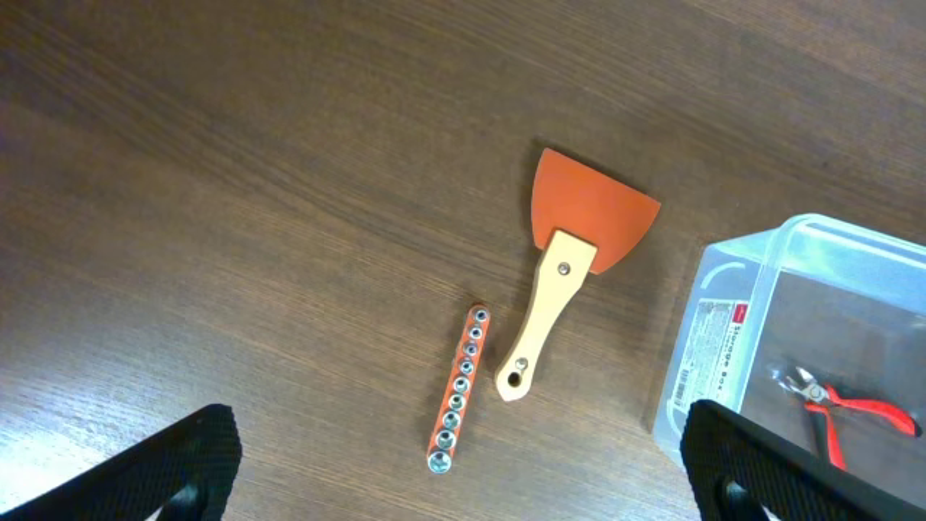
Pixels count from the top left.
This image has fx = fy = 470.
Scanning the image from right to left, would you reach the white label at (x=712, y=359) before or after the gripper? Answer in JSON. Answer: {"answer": "before"}
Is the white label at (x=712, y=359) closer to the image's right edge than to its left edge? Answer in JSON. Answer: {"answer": "yes"}
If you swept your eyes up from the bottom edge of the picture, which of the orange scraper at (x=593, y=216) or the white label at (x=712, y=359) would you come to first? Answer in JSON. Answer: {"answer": "the white label"}
